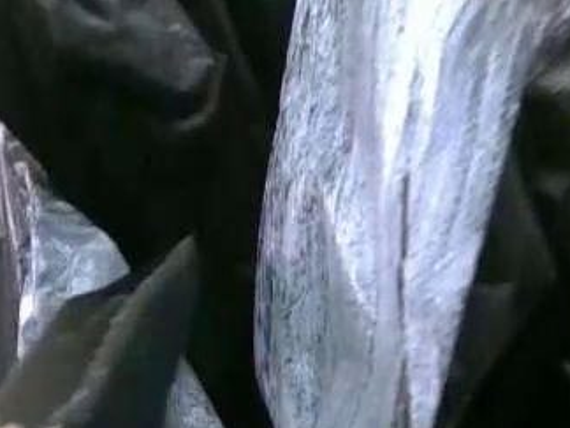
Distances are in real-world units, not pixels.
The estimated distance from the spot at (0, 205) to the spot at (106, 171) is 3.9 centimetres.
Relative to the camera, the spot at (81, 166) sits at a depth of 17.4 centimetres.
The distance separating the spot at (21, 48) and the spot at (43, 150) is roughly 2.2 centimetres.
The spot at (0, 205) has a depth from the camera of 18.7 centimetres.
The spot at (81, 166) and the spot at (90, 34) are 2.9 centimetres apart.
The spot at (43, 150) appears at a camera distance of 17.6 centimetres.
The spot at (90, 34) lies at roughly 16.3 centimetres from the camera.
